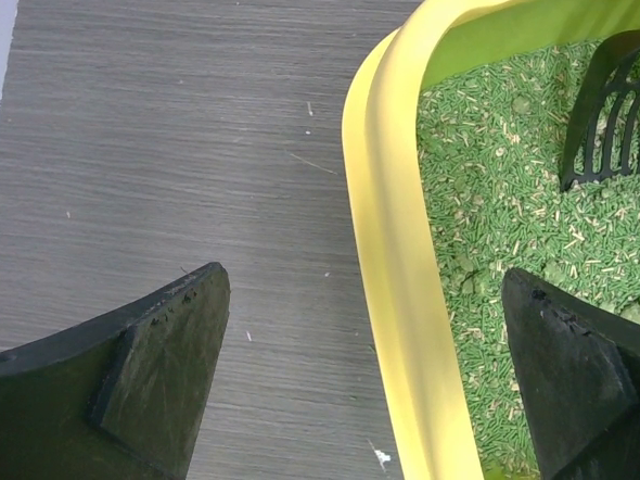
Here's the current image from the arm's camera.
(1) How far ahead of your fingertips is the shallow yellow plastic litter box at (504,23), counting only the way the gripper faces (centimetres)? Round it. Use a full sentence.
Solution: Depth-wise, along the approach, the shallow yellow plastic litter box lies in front of the fingers by 18 centimeters.
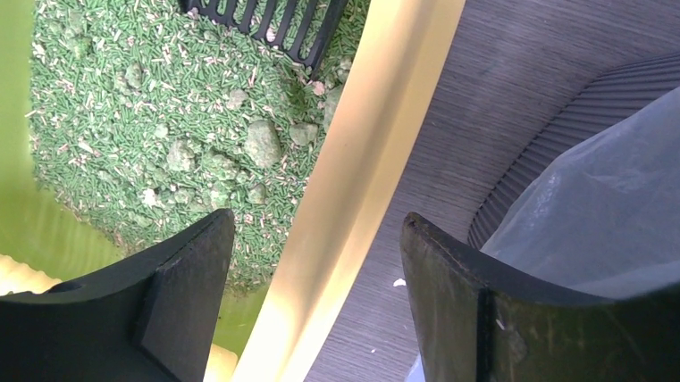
(2) How far ahead of your fingertips is the shallow yellow plastic litter box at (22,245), counting only the way the gripper faces (centimetres)? Round it. Use a full sentence.
Solution: Depth-wise, along the approach, the shallow yellow plastic litter box lies in front of the fingers by 7 centimeters.
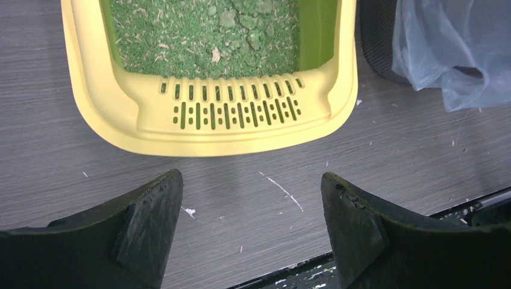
(3) How far ahead of your fingertips is the shallow yellow plastic litter box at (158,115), counting only the way the gripper faces (centimetres)? Round it. Use a full sentence.
Solution: Depth-wise, along the approach, the shallow yellow plastic litter box lies in front of the fingers by 8 centimeters.
